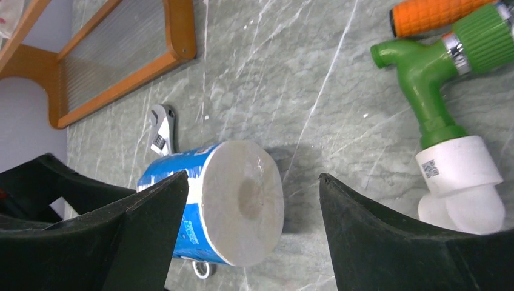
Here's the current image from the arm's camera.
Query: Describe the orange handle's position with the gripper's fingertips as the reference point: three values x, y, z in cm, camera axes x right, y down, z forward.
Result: (11.7, -10.9, 3.5)
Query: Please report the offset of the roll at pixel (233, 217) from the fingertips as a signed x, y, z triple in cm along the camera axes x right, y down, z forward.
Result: (-1.7, 3.9, 5.5)
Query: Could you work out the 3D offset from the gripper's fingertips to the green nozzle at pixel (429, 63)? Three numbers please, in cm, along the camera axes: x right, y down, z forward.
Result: (12.0, -7.4, 2.9)
